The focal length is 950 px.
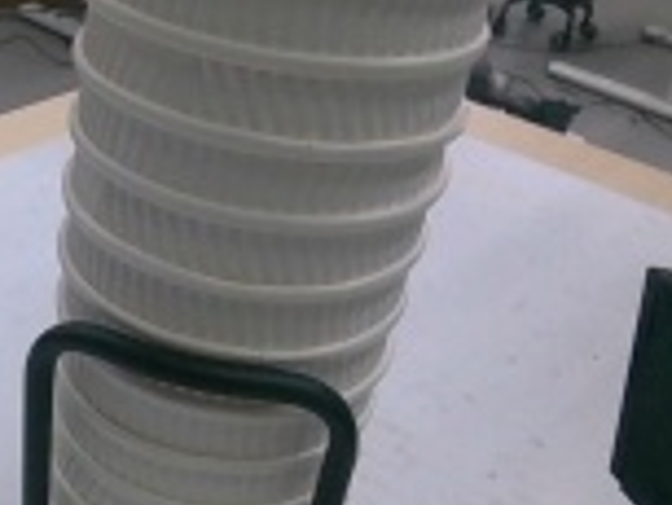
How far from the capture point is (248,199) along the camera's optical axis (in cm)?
16.7

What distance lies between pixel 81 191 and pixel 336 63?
5.8 cm

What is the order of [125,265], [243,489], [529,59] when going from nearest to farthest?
1. [125,265]
2. [243,489]
3. [529,59]

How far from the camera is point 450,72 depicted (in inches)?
6.88

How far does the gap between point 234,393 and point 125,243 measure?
1.39 inches

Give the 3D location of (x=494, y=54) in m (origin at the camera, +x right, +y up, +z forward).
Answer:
(0.457, 0.593, 3.052)

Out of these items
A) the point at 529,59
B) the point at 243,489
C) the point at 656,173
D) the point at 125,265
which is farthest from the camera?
the point at 529,59

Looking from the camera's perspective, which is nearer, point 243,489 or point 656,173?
point 243,489

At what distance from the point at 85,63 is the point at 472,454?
255mm

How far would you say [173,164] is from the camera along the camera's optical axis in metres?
0.167

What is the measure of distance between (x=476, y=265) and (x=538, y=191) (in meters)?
0.126

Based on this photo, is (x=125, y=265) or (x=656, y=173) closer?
(x=125, y=265)

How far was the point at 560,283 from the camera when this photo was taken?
52.1 centimetres

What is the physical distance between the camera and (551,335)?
0.474 meters

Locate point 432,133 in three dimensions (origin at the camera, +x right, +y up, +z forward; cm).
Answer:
(1.6, 2.1, 18.1)

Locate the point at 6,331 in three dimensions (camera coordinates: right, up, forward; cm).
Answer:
(-13.7, -3.3, 38.0)

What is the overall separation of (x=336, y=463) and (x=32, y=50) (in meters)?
2.428

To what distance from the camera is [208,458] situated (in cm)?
19.5

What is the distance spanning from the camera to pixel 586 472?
1.277 ft

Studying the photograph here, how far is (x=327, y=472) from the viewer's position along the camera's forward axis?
7.82 inches

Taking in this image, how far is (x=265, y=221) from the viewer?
168 millimetres

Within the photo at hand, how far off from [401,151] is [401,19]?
0.024m

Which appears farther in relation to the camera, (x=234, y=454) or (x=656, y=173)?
(x=656, y=173)
